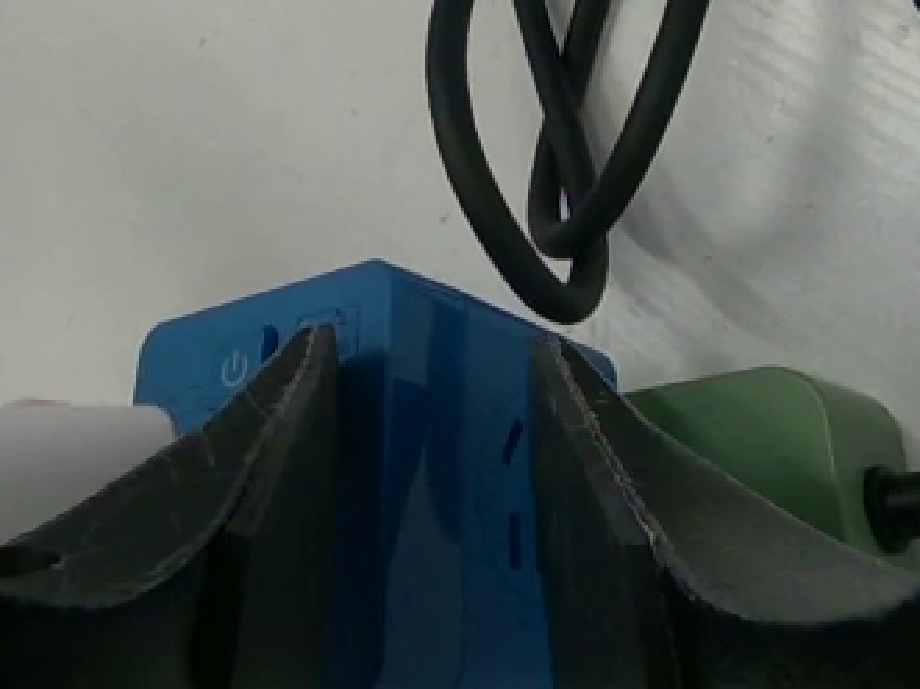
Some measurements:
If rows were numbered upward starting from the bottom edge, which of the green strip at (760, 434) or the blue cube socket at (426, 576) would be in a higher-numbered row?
the green strip

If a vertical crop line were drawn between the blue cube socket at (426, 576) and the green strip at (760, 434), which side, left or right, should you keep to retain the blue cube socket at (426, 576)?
left

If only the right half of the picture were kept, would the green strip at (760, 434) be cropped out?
no

